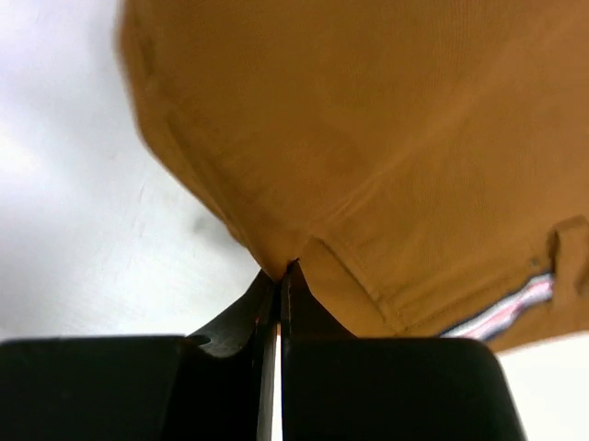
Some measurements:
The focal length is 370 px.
- camera range to pixel (217, 218): 150 mm.
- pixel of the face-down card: Face-down card not found.
